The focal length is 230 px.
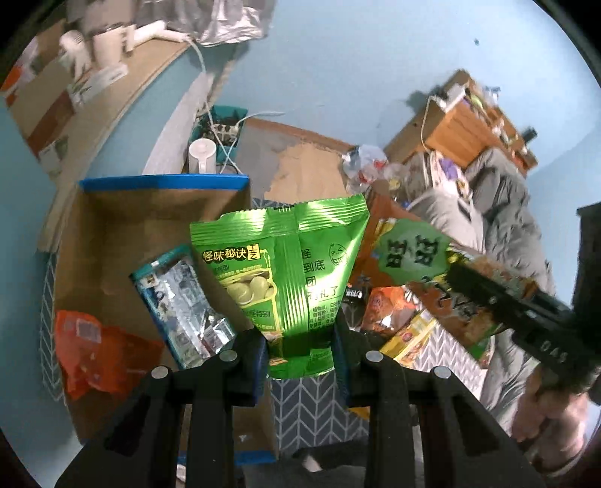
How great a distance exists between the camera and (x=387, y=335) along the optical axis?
0.310m

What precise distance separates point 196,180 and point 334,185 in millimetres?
1172

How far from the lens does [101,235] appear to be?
0.233 metres

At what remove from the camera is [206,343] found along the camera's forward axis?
24.3cm

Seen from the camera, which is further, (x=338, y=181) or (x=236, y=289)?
(x=338, y=181)

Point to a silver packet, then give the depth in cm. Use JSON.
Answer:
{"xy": [180, 304], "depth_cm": 24.8}

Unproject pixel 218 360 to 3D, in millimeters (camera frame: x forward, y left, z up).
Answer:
(80, 31, -43)

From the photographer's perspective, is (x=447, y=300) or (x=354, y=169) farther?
(x=354, y=169)

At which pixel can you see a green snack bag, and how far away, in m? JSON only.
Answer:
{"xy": [285, 270], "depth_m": 0.090}

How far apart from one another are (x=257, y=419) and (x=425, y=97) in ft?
4.829

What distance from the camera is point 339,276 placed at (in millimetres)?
94

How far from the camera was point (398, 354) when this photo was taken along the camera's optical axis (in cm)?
28.9

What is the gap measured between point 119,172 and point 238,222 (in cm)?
53.2

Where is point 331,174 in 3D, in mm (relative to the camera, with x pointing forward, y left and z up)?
(1317, -198, 469)

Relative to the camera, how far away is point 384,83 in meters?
0.889

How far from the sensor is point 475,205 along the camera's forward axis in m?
1.061

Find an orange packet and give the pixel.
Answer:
(93,349)

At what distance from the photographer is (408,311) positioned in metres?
0.319

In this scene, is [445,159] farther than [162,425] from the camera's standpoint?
Yes

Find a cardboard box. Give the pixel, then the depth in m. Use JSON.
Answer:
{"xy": [112, 225], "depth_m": 0.250}

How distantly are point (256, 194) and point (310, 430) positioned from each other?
3.418ft
